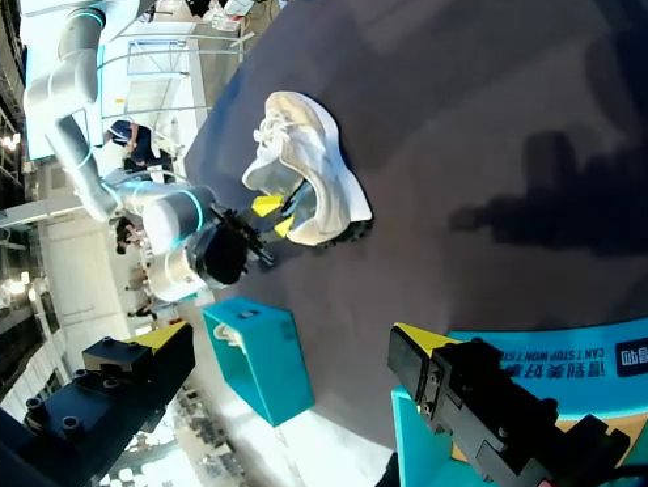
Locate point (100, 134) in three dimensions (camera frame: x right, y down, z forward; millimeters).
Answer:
(-1611, -778, 1404)

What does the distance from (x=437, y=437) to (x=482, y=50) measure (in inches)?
18.74

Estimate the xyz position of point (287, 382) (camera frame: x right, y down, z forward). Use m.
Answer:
(-0.084, 0.355, 0.635)

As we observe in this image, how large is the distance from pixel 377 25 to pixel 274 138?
23.5 centimetres

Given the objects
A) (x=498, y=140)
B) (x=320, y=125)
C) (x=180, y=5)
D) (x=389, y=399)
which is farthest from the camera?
(x=180, y=5)

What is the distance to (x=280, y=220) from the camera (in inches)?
15.52

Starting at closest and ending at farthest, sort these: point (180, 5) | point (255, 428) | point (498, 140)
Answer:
point (498, 140) < point (180, 5) < point (255, 428)

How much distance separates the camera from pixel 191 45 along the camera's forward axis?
8.145 ft

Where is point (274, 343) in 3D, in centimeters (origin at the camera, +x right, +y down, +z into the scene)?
(-11.3, 24.0, 62.2)

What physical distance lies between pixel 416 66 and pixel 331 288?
1.319ft

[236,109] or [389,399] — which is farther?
[236,109]

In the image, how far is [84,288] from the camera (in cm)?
497.9

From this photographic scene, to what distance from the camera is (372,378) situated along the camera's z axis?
1.594ft

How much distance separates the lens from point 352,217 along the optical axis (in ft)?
1.37

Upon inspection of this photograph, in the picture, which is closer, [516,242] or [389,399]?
[516,242]

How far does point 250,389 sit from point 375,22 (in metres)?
0.98

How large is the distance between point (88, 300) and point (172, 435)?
4.72m

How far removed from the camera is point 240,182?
0.72 m

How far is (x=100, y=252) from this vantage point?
5.30m

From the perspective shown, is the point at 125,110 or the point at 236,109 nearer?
the point at 236,109

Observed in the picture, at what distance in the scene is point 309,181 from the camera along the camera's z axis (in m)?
0.38

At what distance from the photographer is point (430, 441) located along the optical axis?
275mm

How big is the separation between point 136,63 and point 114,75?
14.35 inches
